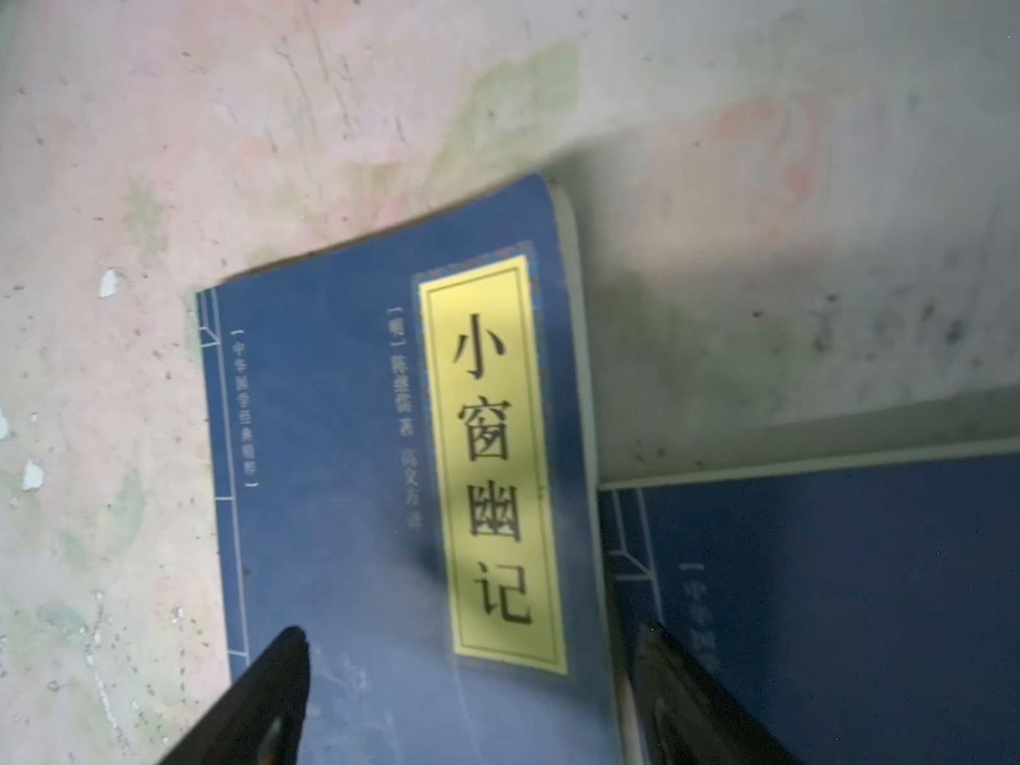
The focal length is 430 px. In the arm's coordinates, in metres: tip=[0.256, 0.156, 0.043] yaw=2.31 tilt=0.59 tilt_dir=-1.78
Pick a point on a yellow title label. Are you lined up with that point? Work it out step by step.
Yellow title label: pixel (477, 317)
Going straight down, the gripper lands at: (486, 608)
Offset right in the image ≈ 0.000 m
Offset up in the image ≈ 0.069 m
Image right, in the arm's axes = (cos(yaw), sin(yaw)) = (cos(2.31), sin(2.31)) = (-0.674, 0.739)
Image up, in the arm's axes = (-sin(yaw), cos(yaw)) = (-0.739, -0.674)
Move = offset right * image right + offset up * image up = 0.000 * (-0.674, 0.739) + 0.069 * (-0.739, -0.674) = (-0.051, -0.047) m
New position = tip + move = (0.256, 0.156) + (-0.051, -0.047) = (0.205, 0.109) m
Length of the move = sqrt((-0.051)^2 + (-0.047)^2) = 0.069 m
Lined up (within 0.02 m)? 0.069 >= 0.02, so no
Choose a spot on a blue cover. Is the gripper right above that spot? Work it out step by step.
Blue cover: pixel (333, 564)
Going straight down, the gripper lands at: (486, 608)
Offset right in the image ≈ -0.050 m
Offset up in the image ≈ 0.003 m
Image right, in the arm's axes = (cos(yaw), sin(yaw)) = (cos(2.31), sin(2.31)) = (-0.674, 0.739)
Image up, in the arm's axes = (-sin(yaw), cos(yaw)) = (-0.739, -0.674)
Move = offset right * image right + offset up * image up = -0.050 * (-0.674, 0.739) + 0.003 * (-0.739, -0.674) = (0.031, -0.039) m
New position = tip + move = (0.256, 0.156) + (0.031, -0.039) = (0.287, 0.117) m
Length of the move = sqrt(0.031^2 + (-0.039)^2) = 0.050 m
Lined up (within 0.02 m)? 0.050 >= 0.02, so no
